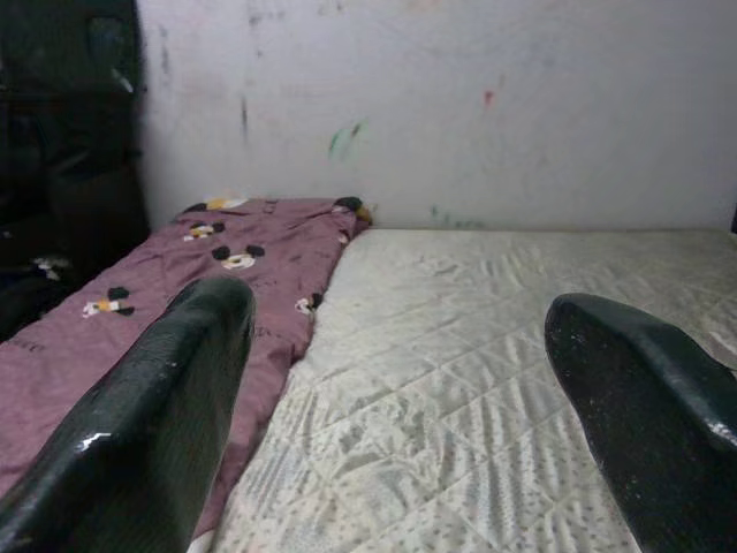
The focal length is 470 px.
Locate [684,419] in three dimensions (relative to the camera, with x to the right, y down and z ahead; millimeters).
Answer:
(42, 19, 62)

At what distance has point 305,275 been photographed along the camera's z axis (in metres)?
1.081

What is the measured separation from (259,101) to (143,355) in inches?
55.08

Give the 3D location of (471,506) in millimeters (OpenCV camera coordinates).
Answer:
(118, 267, 541)

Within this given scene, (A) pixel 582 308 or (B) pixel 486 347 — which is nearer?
(A) pixel 582 308

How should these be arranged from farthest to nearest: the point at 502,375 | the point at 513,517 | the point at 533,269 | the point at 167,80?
the point at 167,80 → the point at 533,269 → the point at 502,375 → the point at 513,517

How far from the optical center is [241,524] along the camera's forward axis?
53.3cm

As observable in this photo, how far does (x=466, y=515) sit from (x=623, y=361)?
0.528 meters

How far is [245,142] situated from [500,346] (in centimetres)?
97.1

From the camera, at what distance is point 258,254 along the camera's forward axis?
1.186 meters

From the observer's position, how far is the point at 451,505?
54.4 centimetres

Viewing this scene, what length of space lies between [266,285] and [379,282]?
0.255 metres

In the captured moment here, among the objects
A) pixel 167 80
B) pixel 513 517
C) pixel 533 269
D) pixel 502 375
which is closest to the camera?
pixel 513 517

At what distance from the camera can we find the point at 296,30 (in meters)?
1.253

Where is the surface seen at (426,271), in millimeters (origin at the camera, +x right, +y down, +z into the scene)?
(135, -12, 1127)

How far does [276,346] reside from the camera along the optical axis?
80.5 centimetres

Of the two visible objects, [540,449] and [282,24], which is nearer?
[540,449]

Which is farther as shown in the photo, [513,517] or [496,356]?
[496,356]

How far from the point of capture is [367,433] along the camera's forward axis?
65.3cm

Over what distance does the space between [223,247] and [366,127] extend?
0.520m

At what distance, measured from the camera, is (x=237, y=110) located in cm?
135.5

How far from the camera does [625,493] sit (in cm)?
7.5

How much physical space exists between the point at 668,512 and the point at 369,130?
4.405 feet
